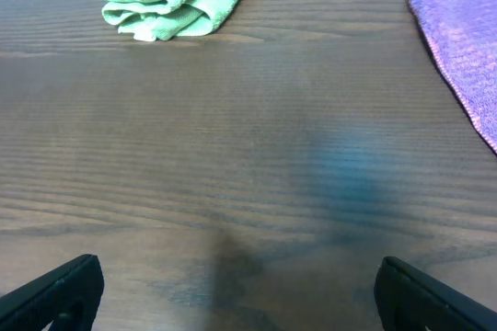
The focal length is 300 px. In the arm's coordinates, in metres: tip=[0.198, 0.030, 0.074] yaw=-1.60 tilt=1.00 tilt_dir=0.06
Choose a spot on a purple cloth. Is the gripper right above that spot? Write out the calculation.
Purple cloth: pixel (474, 28)
Going straight down, the gripper lands at: (254, 303)
Error right in the image: about 0.189 m
Error up in the image: about 0.205 m
Image right, in the arm's axes = (cos(yaw), sin(yaw)) = (cos(-1.60), sin(-1.60)) = (-0.029, -1.000)
Image up, in the arm's axes = (-sin(yaw), cos(yaw)) = (1.000, -0.029)
Move = error right * image right + error up * image up = 0.189 * (-0.029, -1.000) + 0.205 * (1.000, -0.029) = (0.200, -0.195) m
New position = tip + move = (0.198, 0.030) + (0.200, -0.195) = (0.398, -0.165) m
Length of the move = sqrt(0.200^2 + (-0.195)^2) = 0.279 m
Lined up (within 0.02 m)? 0.279 >= 0.02, so no
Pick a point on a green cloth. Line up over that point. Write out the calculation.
Green cloth: pixel (161, 19)
Going straight down, the gripper lands at: (254, 303)
Error right in the image: about -0.079 m
Error up in the image: about 0.245 m
Image right, in the arm's axes = (cos(yaw), sin(yaw)) = (cos(-1.60), sin(-1.60)) = (-0.029, -1.000)
Image up, in the arm's axes = (-sin(yaw), cos(yaw)) = (1.000, -0.029)
Move = error right * image right + error up * image up = -0.079 * (-0.029, -1.000) + 0.245 * (1.000, -0.029) = (0.247, 0.072) m
New position = tip + move = (0.198, 0.030) + (0.247, 0.072) = (0.445, 0.102) m
Length of the move = sqrt(0.247^2 + 0.072^2) = 0.257 m
Already lined up (within 0.02 m)? 0.257 >= 0.02, so no
